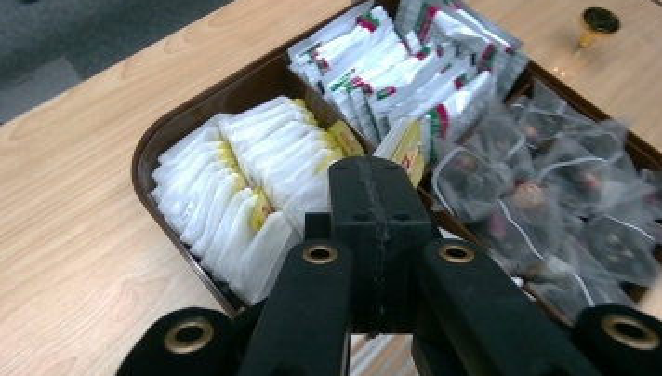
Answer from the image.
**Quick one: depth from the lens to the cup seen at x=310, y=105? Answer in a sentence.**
I can't tell, because I don't see any cup.

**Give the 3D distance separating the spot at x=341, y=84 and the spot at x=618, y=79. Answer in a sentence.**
The distance separating the spot at x=341, y=84 and the spot at x=618, y=79 is roughly 26.4 cm.

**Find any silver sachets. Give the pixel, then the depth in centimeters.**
x=406, y=66, 27.2 cm

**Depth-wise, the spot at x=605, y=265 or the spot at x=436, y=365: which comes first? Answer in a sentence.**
In the depth comparison of the spot at x=605, y=265 and the spot at x=436, y=365, the closer one is the spot at x=436, y=365.

